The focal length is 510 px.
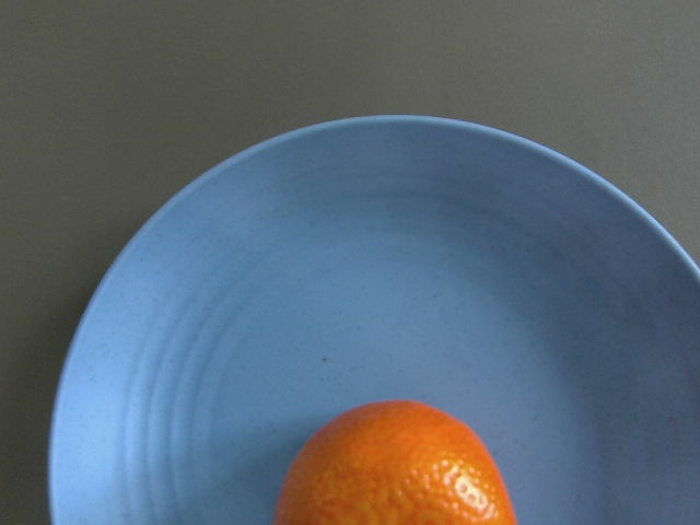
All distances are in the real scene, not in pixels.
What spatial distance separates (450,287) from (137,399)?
12.4 centimetres

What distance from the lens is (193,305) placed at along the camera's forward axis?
190 millimetres

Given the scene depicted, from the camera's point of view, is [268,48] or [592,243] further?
[268,48]

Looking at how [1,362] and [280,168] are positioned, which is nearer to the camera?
[280,168]

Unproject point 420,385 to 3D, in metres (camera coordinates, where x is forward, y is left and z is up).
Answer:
(0.185, -0.025, -0.046)

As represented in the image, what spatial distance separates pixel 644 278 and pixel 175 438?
0.174 meters

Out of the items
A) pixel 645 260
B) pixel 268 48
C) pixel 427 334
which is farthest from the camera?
pixel 268 48

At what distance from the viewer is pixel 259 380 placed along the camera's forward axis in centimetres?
19.2

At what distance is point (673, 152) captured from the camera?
0.186 meters

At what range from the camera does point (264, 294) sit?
19.2cm

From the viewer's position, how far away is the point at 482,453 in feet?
0.488

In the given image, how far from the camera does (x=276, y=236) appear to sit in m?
0.189

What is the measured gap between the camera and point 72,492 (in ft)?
0.571

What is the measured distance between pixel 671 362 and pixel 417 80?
0.135 metres

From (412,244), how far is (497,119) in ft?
0.193

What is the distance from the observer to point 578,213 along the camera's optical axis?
166 millimetres

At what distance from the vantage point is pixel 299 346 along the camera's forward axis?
192mm

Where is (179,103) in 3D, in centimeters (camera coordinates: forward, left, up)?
(21.2, 7.2, 6.6)

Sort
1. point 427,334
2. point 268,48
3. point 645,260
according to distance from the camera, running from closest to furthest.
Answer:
point 645,260 < point 427,334 < point 268,48

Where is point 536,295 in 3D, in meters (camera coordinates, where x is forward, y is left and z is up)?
(0.181, -0.066, -0.013)

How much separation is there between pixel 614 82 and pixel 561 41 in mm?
25

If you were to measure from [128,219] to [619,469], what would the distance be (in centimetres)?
20.8

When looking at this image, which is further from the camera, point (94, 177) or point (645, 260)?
point (94, 177)
